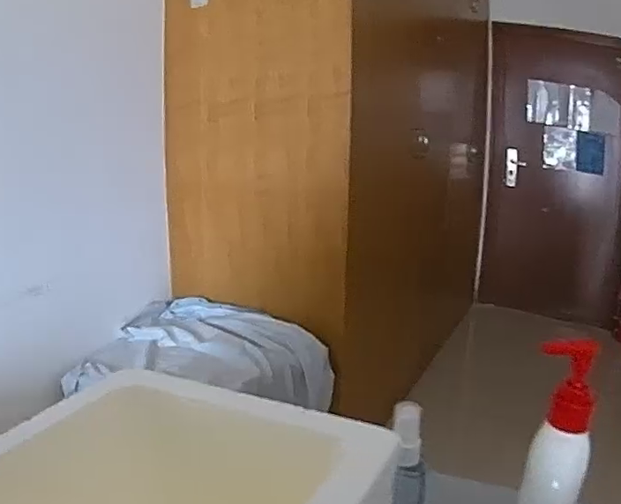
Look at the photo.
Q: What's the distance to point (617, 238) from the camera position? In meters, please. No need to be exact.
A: 3.26 meters
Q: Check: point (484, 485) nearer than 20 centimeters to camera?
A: nope
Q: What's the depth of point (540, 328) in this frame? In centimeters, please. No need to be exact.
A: 330 centimeters
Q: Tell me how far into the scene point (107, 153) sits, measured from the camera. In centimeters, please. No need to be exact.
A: 139 centimeters
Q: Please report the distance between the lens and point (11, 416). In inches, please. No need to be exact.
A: 45 inches
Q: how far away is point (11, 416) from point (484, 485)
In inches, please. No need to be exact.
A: 45 inches
